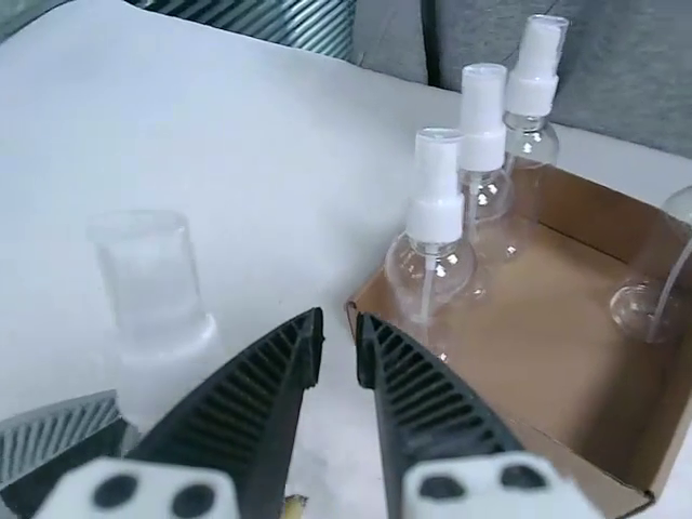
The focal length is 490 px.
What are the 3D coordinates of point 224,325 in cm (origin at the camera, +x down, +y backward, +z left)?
(4.6, -33.9, 9.1)

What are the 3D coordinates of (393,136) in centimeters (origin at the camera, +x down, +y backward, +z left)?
(-11.8, -46.7, -3.6)

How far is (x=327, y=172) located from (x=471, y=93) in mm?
221

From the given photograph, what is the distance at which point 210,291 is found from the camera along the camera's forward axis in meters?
0.356

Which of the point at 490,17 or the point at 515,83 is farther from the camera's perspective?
the point at 490,17

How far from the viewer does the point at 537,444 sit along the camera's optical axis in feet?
0.795

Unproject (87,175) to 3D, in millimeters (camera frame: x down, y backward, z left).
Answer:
(-74, -431, 236)

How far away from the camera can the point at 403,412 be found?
0.098 m

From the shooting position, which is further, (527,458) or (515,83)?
(515,83)

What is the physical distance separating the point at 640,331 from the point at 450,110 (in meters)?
0.276

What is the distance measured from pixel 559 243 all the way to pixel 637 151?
0.148 metres

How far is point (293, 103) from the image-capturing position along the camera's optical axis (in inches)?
19.54

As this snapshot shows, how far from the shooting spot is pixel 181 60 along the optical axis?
0.548 meters

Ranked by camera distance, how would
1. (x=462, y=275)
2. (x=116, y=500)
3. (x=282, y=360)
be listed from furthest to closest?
(x=462, y=275) > (x=282, y=360) > (x=116, y=500)

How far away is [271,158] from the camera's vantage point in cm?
44.5

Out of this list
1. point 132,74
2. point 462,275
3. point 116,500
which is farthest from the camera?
point 132,74

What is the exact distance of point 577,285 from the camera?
0.347 m

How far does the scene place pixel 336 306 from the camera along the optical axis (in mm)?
348

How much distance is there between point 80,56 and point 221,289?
1.272 ft

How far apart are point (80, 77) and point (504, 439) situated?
1.952 feet

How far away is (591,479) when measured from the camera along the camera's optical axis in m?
0.235

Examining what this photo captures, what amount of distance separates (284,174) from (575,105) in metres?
0.264
